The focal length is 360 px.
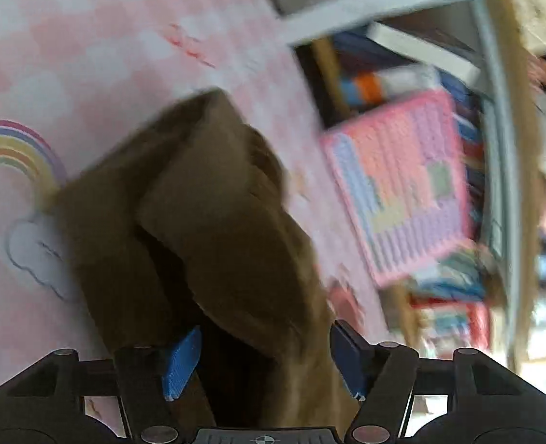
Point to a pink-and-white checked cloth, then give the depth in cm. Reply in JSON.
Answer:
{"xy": [24, 4], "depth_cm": 12.5}

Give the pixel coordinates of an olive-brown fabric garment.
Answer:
(217,236)

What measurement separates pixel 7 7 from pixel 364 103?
0.475 m

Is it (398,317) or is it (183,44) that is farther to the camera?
(398,317)

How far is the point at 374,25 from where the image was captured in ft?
1.322

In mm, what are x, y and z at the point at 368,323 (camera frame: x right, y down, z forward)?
(162, 169, 578)

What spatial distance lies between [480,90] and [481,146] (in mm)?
111

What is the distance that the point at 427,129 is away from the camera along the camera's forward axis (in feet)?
1.624

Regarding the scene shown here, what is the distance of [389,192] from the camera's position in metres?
0.540

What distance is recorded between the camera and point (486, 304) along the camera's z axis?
732 millimetres

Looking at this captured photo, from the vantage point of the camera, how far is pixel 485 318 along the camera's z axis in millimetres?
745

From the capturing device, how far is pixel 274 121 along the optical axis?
0.367 meters

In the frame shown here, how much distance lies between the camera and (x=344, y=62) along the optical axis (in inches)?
20.94

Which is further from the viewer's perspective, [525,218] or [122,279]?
[525,218]

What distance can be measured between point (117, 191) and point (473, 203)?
62.7cm

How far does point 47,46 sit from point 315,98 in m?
0.424

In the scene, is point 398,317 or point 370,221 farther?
point 398,317

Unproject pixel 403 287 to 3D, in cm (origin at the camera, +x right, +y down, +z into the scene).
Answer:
(27.8, 13.6, 72.3)

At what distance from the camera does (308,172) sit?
0.427 m
